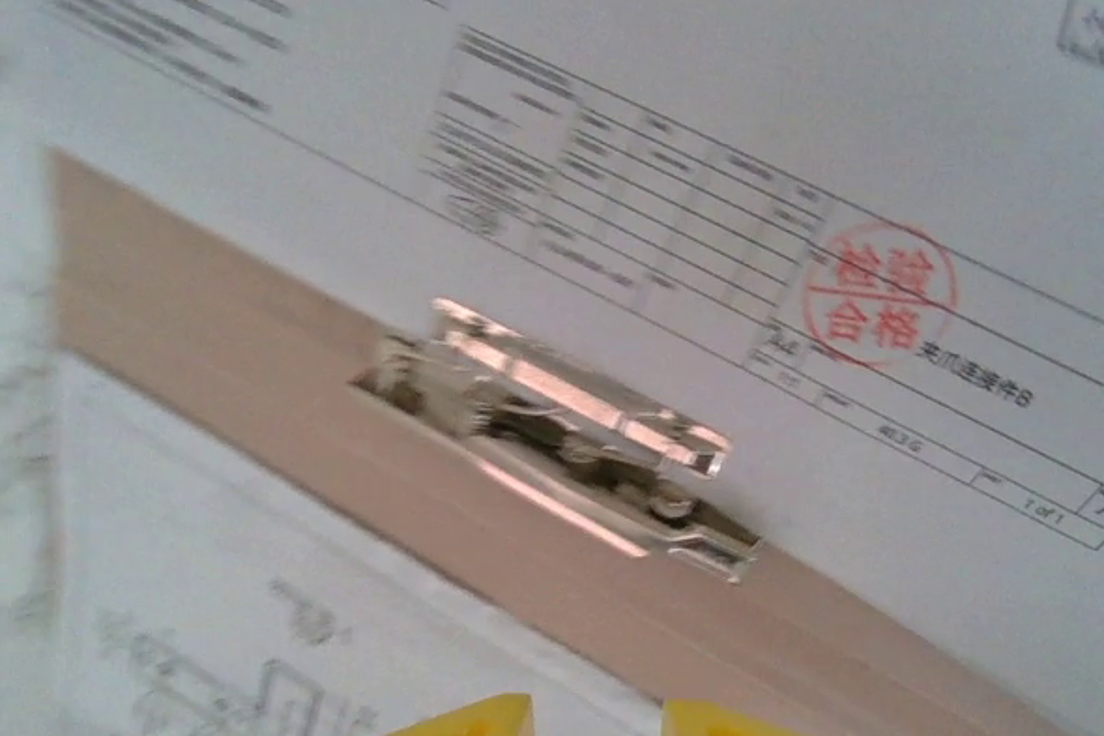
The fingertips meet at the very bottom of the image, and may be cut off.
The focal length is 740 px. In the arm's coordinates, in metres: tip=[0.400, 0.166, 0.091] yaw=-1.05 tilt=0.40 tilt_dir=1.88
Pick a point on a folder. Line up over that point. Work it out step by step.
Folder: pixel (221, 323)
Going straight down, the gripper lands at: (730, 516)
Error right in the picture ≈ -0.131 m
Error up in the picture ≈ 0.033 m
Picture right, in the arm's axes = (cos(yaw), sin(yaw)) = (cos(-1.05), sin(-1.05)) = (0.498, -0.867)
Picture up, in the arm's axes = (-sin(yaw), cos(yaw)) = (0.867, 0.498)
Move = error right · picture right + error up · picture up = -0.131 · (0.498, -0.867) + 0.033 · (0.867, 0.498) = (-0.037, 0.130) m
New position = tip + move = (0.400, 0.166) + (-0.037, 0.130) = (0.363, 0.296) m
Distance to move = √((-0.037)² + 0.130²) = 0.135 m
Lined up to begin with (within 0.02 m)? 0.135 ≥ 0.02, so no
